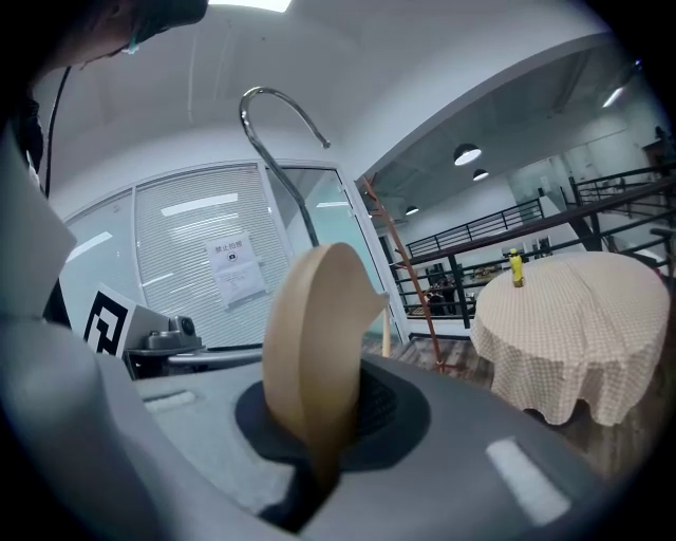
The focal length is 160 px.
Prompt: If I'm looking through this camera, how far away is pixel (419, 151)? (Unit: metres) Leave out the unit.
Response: 3.727

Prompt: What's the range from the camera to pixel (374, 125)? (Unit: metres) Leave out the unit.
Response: 1.441

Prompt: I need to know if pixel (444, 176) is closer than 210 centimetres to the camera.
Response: No

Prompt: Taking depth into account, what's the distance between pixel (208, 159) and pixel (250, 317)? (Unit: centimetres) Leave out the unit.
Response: 139.5

